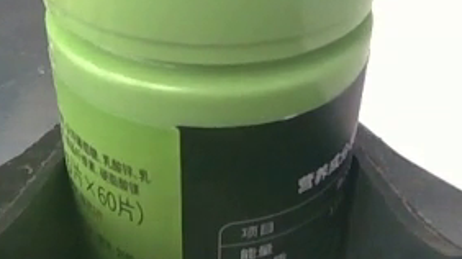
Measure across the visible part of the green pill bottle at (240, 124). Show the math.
True size ≈ 4.5 cm
Opposite edges: (63, 124), (356, 124)
Size in the image = 356 - 63 = 293 px
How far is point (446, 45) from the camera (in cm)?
39.3
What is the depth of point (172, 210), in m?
0.092
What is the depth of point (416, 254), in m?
0.078
